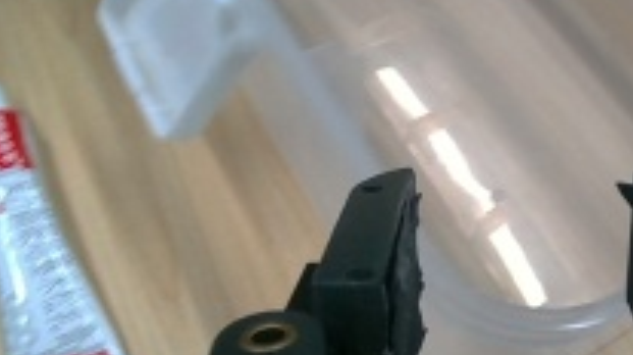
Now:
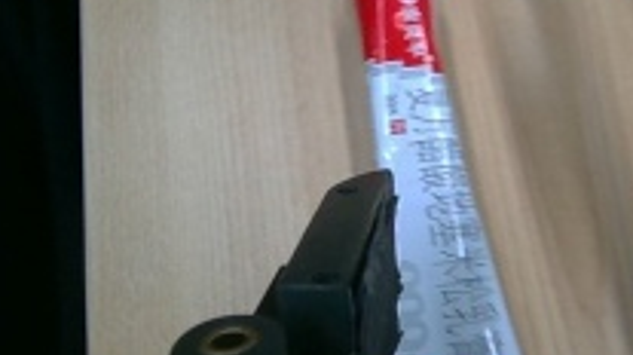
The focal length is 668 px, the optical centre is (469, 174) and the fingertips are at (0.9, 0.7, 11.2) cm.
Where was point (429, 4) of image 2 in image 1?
[21, 129]
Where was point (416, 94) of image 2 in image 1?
[12, 184]
